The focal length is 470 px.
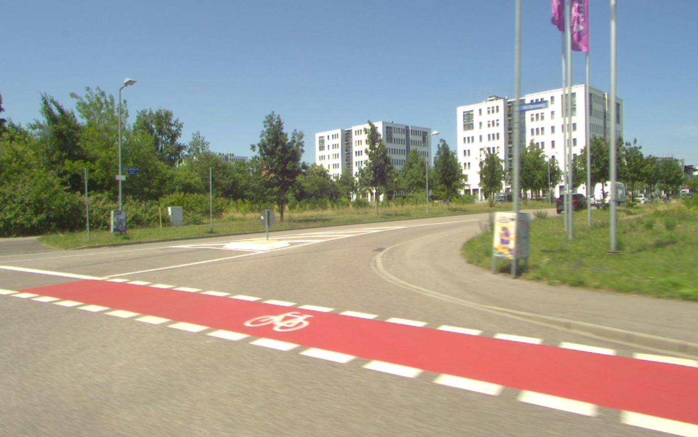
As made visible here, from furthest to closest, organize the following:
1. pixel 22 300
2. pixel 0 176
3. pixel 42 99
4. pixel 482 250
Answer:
pixel 42 99, pixel 0 176, pixel 482 250, pixel 22 300

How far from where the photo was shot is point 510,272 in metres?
9.88

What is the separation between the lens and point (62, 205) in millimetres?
24308

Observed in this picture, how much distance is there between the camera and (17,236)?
75.1 feet

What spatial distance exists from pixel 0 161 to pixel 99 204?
5.30 m

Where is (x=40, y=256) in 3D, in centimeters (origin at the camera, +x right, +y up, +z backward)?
(-965, -114, -1470)

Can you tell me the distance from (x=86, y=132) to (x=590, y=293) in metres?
35.7

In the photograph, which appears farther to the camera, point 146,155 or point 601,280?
point 146,155

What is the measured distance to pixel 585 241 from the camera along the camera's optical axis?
1548 cm

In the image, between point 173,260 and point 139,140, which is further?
point 139,140

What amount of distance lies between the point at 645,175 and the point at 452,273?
40.7m

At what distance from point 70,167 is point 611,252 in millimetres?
28944

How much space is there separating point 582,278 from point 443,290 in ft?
7.85

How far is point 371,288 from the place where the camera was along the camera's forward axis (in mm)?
8623

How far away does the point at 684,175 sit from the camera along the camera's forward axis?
65971 millimetres

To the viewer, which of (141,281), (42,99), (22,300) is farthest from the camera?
(42,99)

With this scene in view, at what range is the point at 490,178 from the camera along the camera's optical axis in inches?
2060

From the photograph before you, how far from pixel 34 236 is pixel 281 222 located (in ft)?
42.8

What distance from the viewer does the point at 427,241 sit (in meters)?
17.1

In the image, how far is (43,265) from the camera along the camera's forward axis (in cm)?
1196

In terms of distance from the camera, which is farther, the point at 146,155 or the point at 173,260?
the point at 146,155

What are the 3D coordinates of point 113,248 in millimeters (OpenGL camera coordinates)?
(-8646, -1067, -17295)

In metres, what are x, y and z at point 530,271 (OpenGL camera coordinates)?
(3.67, -1.03, -9.73)
